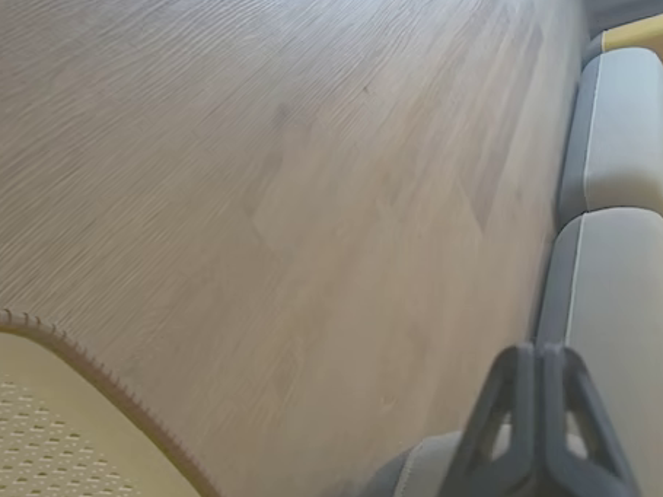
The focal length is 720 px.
Please report the distance between the lens and point <644, 435>. Give it in metres. Tell me briefly.
=> The depth is 1.140 m.
What's the camera's distance to point <449, 319>? Give it in metres. Tell me briefly.
=> Somewhere near 1.225 m.
Say the depth of point <571, 235>. Give it in metres. Tell me briefly.
=> Around 1.767 m.
Tell me the distance from the viewpoint to the basket at pixel <66, 402>. Give it in metres. Tell me briefly.
=> The depth is 0.463 m.
depth check: point <332, 343> vs point <485, 24>, which is farther
Tell me briefly.
=> Probably point <485, 24>.
Work out which of point <545, 111> and point <10, 353> is closer to the camera. Tell me briefly.
=> Looks like point <10, 353>.
